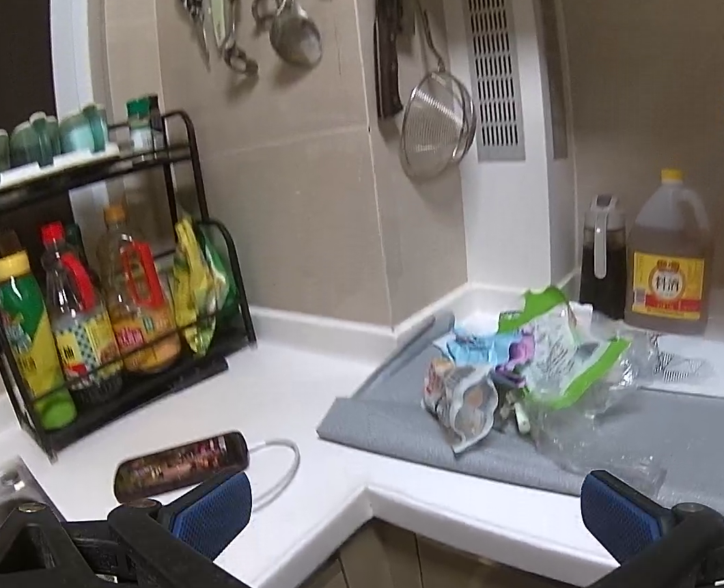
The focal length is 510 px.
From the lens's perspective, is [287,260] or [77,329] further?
[287,260]

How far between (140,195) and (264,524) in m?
0.68

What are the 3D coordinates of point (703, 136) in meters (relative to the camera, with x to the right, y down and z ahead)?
(0.528, -0.270, 0.650)

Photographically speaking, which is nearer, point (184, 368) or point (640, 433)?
point (640, 433)

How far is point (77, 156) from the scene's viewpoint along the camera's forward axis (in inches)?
24.70

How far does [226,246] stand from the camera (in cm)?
79.9

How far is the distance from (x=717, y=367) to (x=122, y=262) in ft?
2.68

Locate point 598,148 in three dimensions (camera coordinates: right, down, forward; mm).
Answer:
(388, -255, 769)

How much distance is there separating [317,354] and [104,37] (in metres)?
0.73

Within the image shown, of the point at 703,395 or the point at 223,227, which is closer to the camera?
the point at 703,395

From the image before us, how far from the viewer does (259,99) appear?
715 millimetres

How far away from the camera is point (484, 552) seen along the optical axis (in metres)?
0.39

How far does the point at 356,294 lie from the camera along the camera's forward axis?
712 millimetres

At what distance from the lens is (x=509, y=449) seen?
1.450ft

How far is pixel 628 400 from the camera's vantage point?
493mm

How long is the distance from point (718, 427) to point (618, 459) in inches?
5.79

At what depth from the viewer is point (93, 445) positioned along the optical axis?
59.7 cm

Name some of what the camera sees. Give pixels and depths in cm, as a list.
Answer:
- dark cruet (602, 261): 71.6 cm
- phone (179, 466): 51.1 cm
- black rack (92, 276): 66.4 cm
- grey mat (705, 441): 39.7 cm
